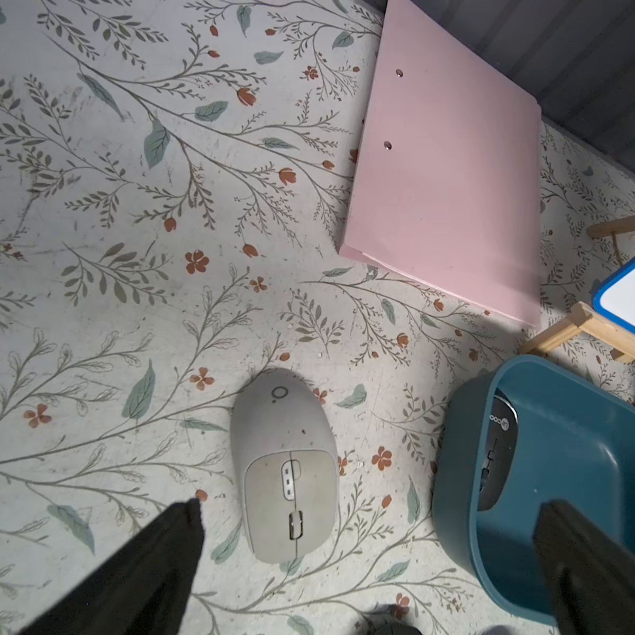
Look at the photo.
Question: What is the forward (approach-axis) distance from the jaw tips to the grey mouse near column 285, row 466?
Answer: 9.1 centimetres.

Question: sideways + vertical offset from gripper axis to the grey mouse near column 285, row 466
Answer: Left: 4.7 centimetres, down: 8.5 centimetres.

